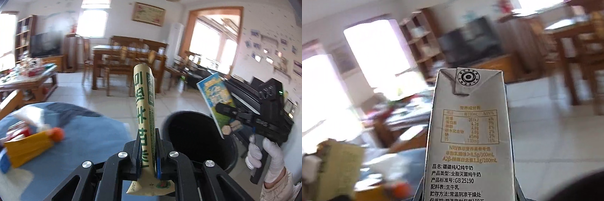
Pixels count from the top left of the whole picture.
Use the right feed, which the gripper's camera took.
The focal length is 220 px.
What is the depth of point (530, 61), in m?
3.497
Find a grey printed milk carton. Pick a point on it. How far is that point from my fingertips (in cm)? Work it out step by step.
Where the fingertips would meet: pixel (466, 193), depth ≈ 12.9 cm
Grey printed milk carton: pixel (468, 196), depth ≈ 9.7 cm
Ahead = object depth - fingertip depth = 9.7 - 12.9 = -3.2 cm
Right of the fingertips ≈ 0.1 cm
Down from the fingertips ≈ -0.8 cm
Distance = sqrt(ahead^2 + right^2 + down^2) = sqrt((-3.2)^2 + 0.1^2 + (-0.8)^2) = 3.3 cm
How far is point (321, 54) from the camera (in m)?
3.385
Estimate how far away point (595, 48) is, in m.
1.696
